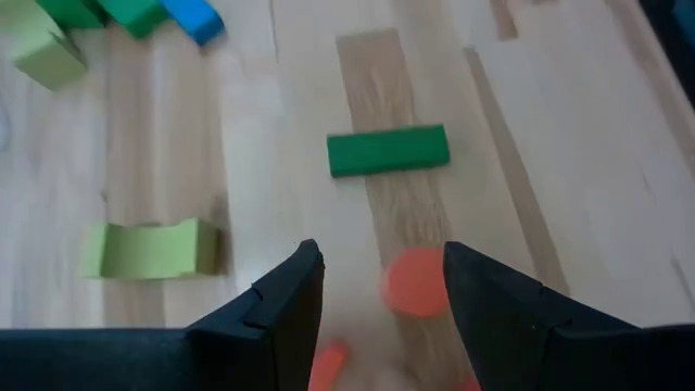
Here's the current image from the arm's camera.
| estimated 3D distance, the orange cylinder seen at column 415, row 284 to the green bar seen at column 388, row 150 | 9cm. |
| estimated 3D distance, the light green arch seen at column 150, row 249 to the spot at pixel column 523, row 223 | 22cm. |
| estimated 3D distance, the spot at pixel column 660, row 179 to the spot at pixel column 621, row 193 | 3cm. |
| estimated 3D distance, the spot at pixel column 323, row 361 to the spot at pixel column 30, row 27 | 29cm. |
| estimated 3D distance, the spot at pixel column 678, row 114 to the spot at pixel column 217, row 239 | 32cm. |
